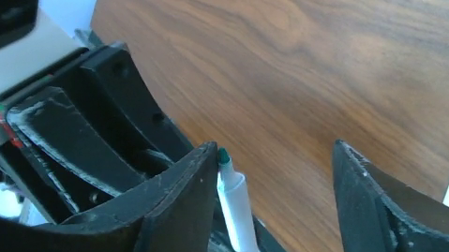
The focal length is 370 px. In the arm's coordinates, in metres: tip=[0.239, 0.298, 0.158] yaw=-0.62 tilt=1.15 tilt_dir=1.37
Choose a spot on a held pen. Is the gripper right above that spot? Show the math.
Held pen: pixel (236, 223)
Spot straight below the gripper: (415, 148)
Gap right in the image ≈ -0.028 m
Gap up in the image ≈ -0.033 m
Image right, in the arm's axes = (cos(yaw), sin(yaw)) = (cos(-0.62), sin(-0.62)) = (0.814, -0.581)
Image up, in the arm's axes = (-sin(yaw), cos(yaw)) = (0.581, 0.814)
Move = gap right × image right + gap up × image up = -0.028 × (0.814, -0.581) + (-0.033) × (0.581, 0.814) = (-0.042, -0.011) m
Goal = tip + move = (0.239, 0.298) + (-0.042, -0.011) = (0.197, 0.287) m
Distance to move = √((-0.042)² + (-0.011)²) = 0.043 m
Lined up (within 0.02 m)? 0.043 ≥ 0.02, so no
